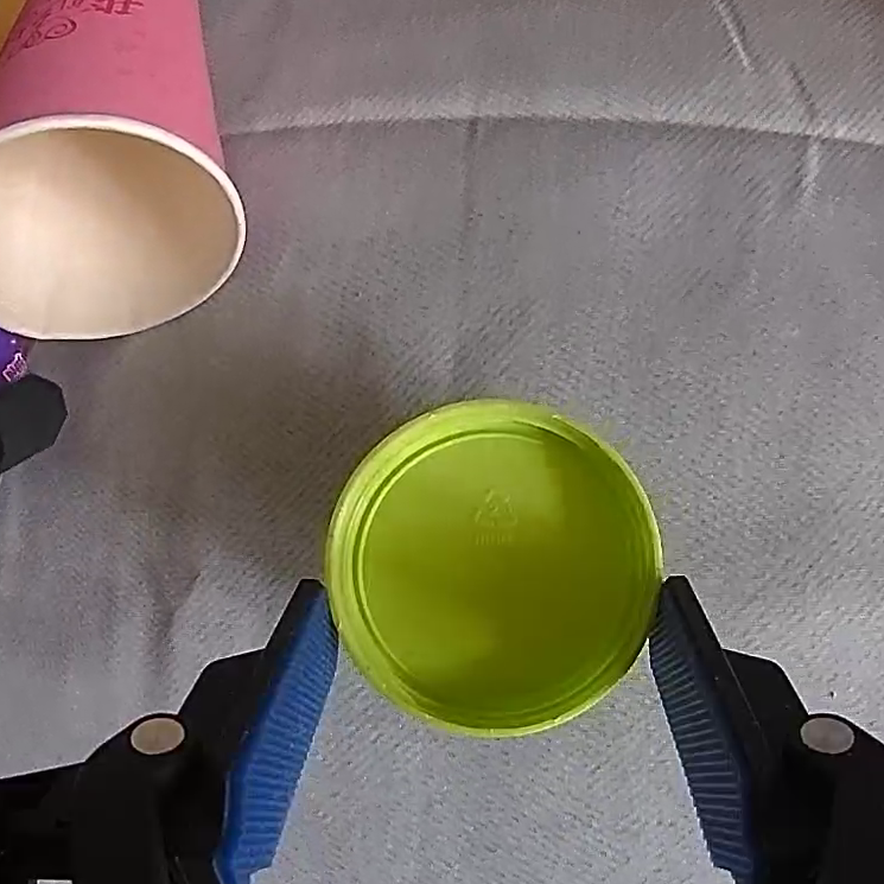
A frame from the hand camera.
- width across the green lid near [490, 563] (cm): 5.7
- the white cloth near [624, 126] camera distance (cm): 15.6
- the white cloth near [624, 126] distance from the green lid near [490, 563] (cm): 10.2
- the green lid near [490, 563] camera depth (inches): 4.9
